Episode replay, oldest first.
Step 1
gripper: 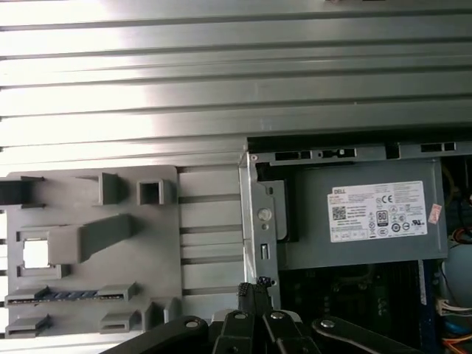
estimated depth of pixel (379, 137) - 21.9 centimetres.
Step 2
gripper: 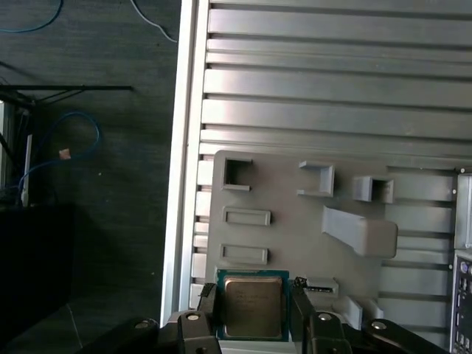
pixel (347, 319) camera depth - 34.9 centimetres.
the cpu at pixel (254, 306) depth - 14.9 centimetres.
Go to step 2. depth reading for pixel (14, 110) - 114.1 centimetres.
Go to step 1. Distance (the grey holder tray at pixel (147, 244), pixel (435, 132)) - 32.8 centimetres.
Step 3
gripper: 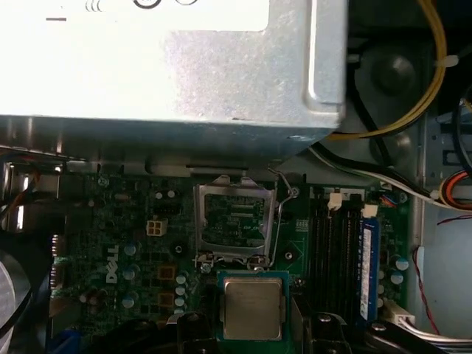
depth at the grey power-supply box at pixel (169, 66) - 6.0 centimetres.
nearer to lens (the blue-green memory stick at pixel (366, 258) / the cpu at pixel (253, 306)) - The cpu.
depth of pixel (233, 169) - 19.6 centimetres.
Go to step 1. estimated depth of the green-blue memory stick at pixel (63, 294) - 35.8 centimetres.
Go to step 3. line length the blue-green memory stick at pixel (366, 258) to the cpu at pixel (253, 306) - 7.7 centimetres.
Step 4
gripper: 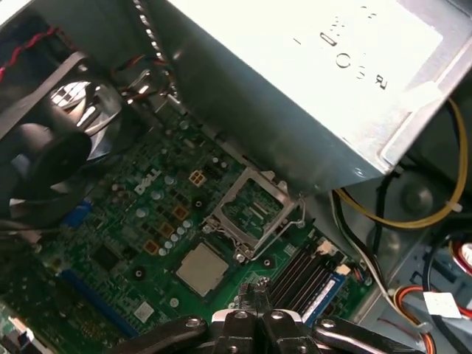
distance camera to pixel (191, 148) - 25.6 centimetres.
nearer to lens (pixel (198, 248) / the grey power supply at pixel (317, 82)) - The grey power supply at pixel (317, 82).
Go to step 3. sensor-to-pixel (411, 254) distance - 20.3 centimetres.
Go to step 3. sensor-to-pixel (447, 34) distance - 19.4 centimetres.
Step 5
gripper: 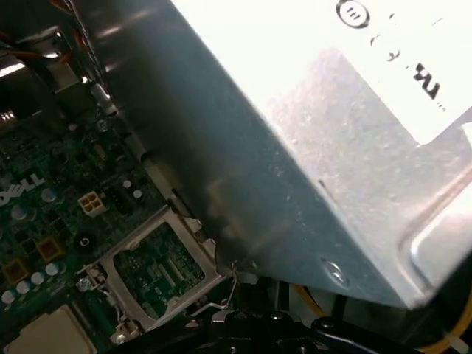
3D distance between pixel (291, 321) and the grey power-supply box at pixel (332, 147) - 8.5 centimetres.
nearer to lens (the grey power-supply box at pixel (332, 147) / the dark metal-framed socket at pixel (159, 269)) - The grey power-supply box.
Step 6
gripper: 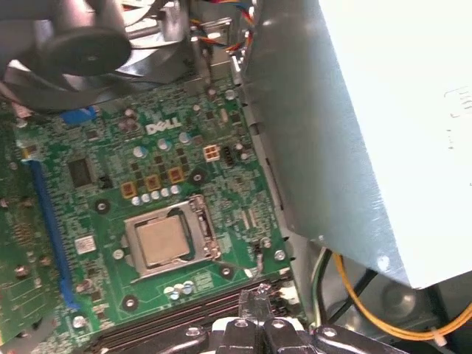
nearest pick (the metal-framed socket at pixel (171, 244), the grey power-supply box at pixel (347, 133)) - The grey power-supply box.
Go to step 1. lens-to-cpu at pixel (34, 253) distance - 35.7 centimetres.
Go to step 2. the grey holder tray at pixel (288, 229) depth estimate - 36.7 centimetres.
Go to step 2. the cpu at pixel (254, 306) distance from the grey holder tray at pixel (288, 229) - 22.5 centimetres.
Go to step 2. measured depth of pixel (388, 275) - 36.7 centimetres.
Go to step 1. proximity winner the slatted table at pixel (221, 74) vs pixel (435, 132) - Pixel (435, 132).
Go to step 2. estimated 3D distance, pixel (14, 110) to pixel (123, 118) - 40.8 centimetres.
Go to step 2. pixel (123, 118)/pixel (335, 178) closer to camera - Pixel (335, 178).
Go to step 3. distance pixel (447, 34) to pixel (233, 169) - 17.0 centimetres.
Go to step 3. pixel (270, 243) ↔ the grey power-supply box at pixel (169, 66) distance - 15.7 centimetres.
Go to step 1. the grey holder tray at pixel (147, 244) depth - 37.3 centimetres.
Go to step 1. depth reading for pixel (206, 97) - 38.8 centimetres.
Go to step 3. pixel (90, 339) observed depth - 20.2 centimetres.
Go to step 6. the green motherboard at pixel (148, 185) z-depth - 22.1 centimetres.
